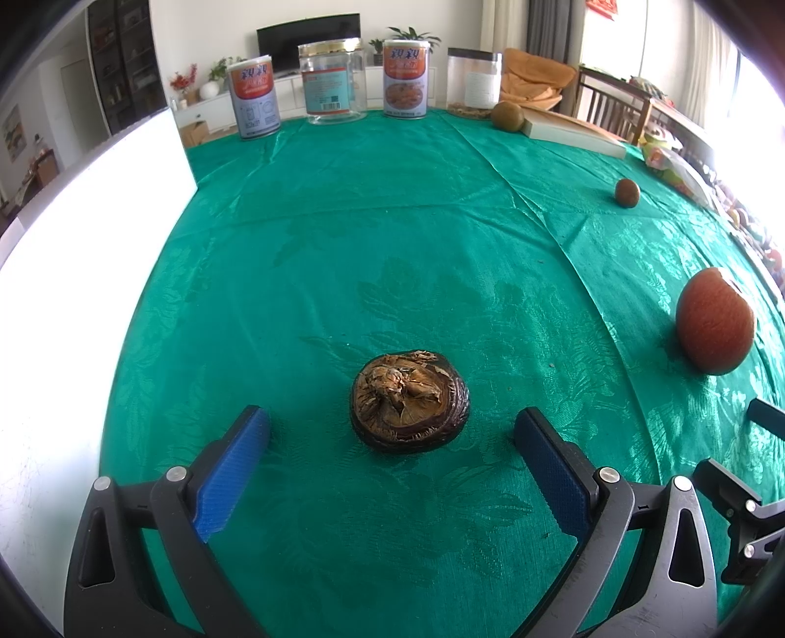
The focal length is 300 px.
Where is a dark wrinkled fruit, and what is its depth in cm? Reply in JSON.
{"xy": [410, 399], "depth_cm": 9.2}
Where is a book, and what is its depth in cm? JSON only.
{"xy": [540, 125], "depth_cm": 31.2}
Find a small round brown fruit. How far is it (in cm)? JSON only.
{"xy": [628, 193], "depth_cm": 21.1}
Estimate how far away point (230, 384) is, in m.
0.122
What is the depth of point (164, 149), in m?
0.175
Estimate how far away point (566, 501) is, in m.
0.064
